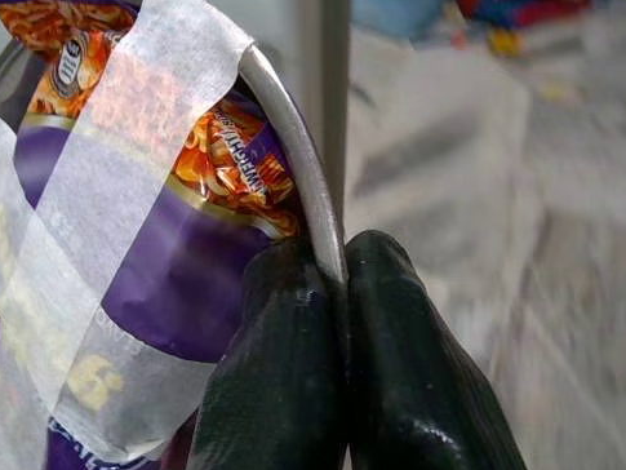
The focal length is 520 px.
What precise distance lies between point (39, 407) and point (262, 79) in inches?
4.43

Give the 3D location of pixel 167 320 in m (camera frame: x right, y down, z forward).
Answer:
(-0.033, 0.019, 0.117)

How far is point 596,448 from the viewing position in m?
0.82

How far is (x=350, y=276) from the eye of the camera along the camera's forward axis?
9.0 centimetres

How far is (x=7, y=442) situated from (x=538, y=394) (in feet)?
2.83

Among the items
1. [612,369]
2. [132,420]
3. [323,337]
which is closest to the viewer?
[323,337]

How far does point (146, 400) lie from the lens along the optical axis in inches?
4.92

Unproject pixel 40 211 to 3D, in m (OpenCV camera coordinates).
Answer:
(-0.073, -0.006, 0.136)

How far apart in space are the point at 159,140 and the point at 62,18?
1.88 inches

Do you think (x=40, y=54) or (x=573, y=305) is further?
(x=573, y=305)

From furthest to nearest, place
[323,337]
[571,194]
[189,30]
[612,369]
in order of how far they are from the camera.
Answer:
[571,194], [612,369], [189,30], [323,337]

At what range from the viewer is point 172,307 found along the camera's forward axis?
0.12 meters

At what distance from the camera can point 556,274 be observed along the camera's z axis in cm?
97.4

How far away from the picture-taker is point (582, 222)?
103.5cm

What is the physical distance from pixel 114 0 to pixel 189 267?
0.06m

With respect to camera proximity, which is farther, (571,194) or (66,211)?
(571,194)

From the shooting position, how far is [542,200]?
1.07 meters

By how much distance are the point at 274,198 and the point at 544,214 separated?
3.458 ft

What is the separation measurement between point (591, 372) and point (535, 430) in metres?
0.14

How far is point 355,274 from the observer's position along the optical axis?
0.09 meters

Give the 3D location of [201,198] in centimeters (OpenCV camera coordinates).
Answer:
(-2.3, -0.8, 10.7)

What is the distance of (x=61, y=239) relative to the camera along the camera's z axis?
0.13 metres

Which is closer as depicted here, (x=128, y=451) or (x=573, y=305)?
(x=128, y=451)
